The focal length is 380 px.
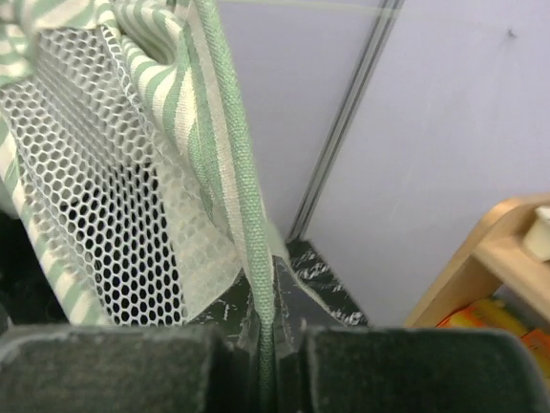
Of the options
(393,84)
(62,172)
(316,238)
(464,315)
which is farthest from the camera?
(316,238)

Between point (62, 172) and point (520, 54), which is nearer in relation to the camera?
point (62, 172)

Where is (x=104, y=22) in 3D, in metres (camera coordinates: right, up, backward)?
(-0.105, 0.113, -0.230)

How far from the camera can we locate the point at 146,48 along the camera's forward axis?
0.222 meters

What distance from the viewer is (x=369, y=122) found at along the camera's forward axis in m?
0.835

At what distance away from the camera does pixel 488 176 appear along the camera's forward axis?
2.028 ft

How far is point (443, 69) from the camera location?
2.212 ft

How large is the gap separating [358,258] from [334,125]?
320mm

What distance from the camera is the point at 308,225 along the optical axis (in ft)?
3.458

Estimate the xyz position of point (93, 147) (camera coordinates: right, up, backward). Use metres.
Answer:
(-0.111, 0.036, -0.226)

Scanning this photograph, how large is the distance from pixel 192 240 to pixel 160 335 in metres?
0.160

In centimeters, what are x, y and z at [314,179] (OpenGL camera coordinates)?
(10.2, 7.0, -97.3)

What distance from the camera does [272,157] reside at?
87.8 centimetres

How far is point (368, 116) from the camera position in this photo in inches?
32.82

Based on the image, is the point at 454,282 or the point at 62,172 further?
the point at 454,282

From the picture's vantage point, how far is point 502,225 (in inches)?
16.47

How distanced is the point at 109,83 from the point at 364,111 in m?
0.704

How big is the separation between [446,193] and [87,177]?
2.066ft

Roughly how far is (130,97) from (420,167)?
629 mm

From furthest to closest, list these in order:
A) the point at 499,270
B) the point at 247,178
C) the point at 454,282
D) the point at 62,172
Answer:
1. the point at 454,282
2. the point at 499,270
3. the point at 62,172
4. the point at 247,178

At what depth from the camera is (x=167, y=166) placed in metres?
0.205

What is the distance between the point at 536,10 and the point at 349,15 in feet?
1.035

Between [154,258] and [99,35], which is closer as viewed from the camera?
[154,258]
